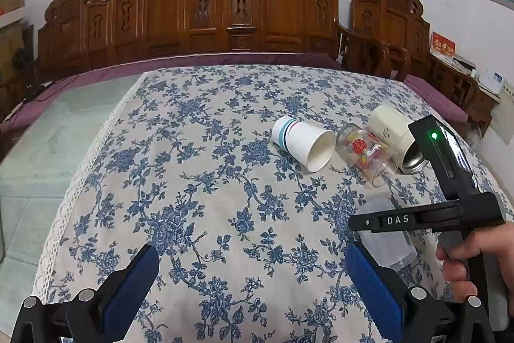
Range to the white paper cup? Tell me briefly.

Maybe 0.31 metres.

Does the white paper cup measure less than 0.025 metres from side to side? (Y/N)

N

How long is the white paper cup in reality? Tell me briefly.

0.10 metres or so.

